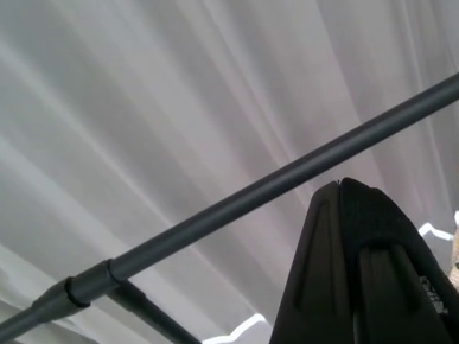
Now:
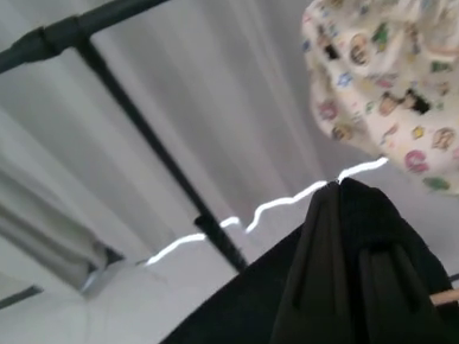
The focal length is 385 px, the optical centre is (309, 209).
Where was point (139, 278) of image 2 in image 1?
out of view
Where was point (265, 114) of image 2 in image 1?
[287, 212]
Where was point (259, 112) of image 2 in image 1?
[281, 210]
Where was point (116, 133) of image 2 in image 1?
hidden
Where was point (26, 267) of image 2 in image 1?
out of view
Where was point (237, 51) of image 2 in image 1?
[256, 157]
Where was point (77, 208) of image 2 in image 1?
[94, 330]
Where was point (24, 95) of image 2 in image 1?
[34, 231]
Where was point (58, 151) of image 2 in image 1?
hidden
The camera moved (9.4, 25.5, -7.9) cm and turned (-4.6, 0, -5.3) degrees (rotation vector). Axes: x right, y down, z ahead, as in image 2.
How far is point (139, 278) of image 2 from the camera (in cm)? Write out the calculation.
In image 1: out of view, so can't triangulate
Estimated depth ≈ 170.9 cm
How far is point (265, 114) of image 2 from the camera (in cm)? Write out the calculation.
In image 1: (287, 212)
Lens distortion: small
Without the rotation = (287, 212) rotated by (4.6, 0, 5.3) degrees = (288, 179)
Disparity in y = 179 - 114 = 65 px
Pixels from centre = 179 - 209 = -30 px
Depth = (focal length × move down - pixels from centre × move ahead) / disparity = (385 × 25.5 - (-30) × (-7.9)) / 65 = (9817.5 - 237) / 65 = 9580.5 / 65 = 147.4 cm
